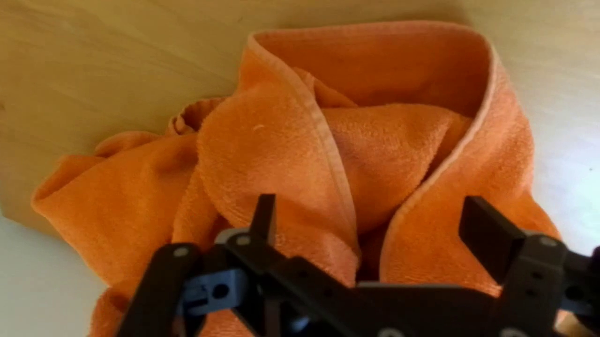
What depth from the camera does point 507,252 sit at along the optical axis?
12.5 centimetres

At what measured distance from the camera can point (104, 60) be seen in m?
0.267

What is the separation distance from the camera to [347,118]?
187mm

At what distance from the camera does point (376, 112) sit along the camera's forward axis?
19.1cm

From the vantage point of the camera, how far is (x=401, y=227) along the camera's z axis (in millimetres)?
189

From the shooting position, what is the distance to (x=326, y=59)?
213mm

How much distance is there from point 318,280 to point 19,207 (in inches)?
18.14

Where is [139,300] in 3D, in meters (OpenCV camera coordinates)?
(-0.041, 0.033, 0.087)

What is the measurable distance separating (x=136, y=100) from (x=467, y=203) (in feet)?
0.837

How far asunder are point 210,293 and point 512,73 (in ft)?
0.688

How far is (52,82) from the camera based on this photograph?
289 mm

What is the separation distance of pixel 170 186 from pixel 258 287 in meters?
0.157

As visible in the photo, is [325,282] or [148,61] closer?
[325,282]

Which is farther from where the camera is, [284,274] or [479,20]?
[479,20]

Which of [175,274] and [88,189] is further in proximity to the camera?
[88,189]

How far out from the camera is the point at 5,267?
0.396 metres

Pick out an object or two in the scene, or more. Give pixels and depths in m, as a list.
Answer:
- towel [291,145]: 0.169 m

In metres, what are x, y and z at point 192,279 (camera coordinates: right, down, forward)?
(-0.032, 0.032, 0.099)
